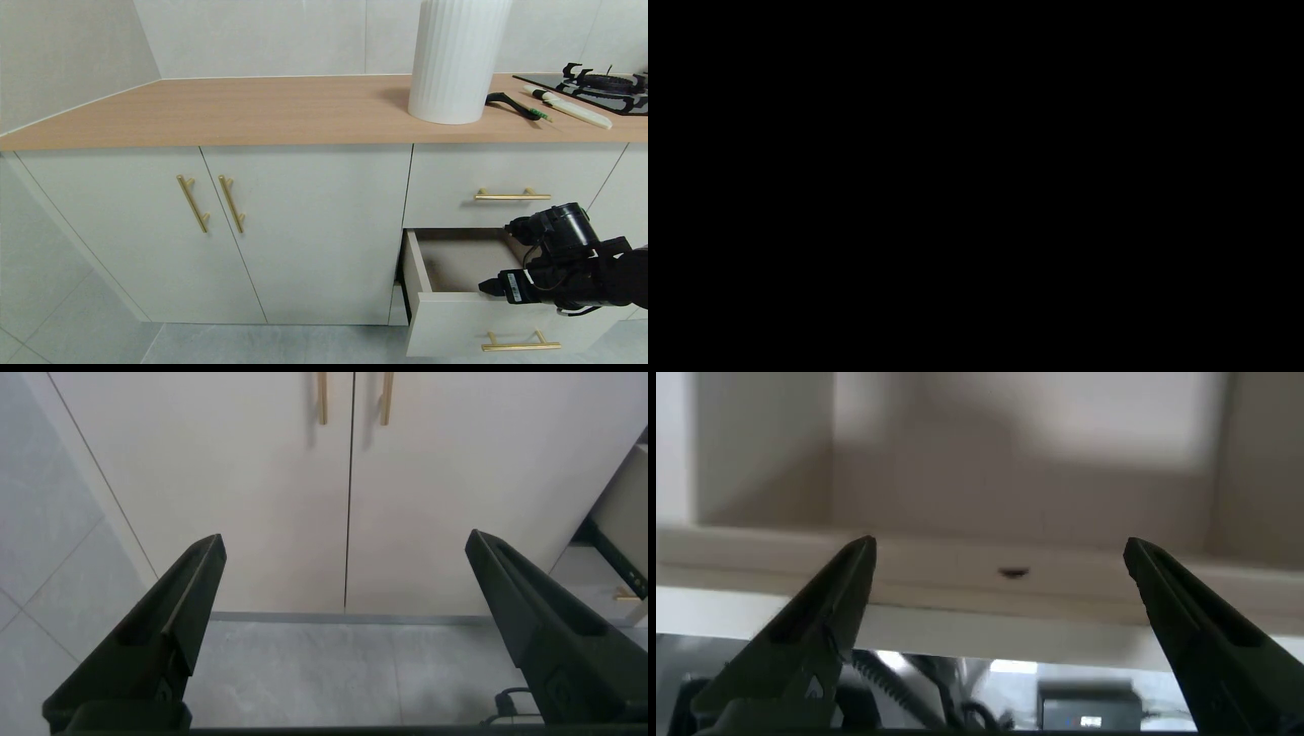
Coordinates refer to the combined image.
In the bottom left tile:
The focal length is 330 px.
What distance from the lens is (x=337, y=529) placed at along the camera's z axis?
57.0 centimetres

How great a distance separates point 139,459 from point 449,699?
74.7 centimetres

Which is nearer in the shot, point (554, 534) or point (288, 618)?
point (554, 534)

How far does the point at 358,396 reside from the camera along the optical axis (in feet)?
1.357

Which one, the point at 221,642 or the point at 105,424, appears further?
the point at 221,642

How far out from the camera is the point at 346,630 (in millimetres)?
831

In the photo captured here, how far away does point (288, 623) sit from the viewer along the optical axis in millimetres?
847

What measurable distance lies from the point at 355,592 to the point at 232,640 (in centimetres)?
34.5

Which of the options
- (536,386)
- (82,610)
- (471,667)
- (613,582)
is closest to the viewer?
(536,386)

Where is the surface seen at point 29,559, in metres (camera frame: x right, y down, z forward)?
(-0.394, 0.002, 0.435)

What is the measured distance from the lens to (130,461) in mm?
494

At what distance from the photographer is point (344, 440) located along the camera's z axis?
45.5 centimetres

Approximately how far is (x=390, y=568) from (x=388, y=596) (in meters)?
0.086

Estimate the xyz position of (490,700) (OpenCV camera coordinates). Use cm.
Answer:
(36.2, 30.8, 69.7)

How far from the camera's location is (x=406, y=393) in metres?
0.408

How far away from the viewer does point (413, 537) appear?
0.573 metres

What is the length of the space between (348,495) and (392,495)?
0.229 ft
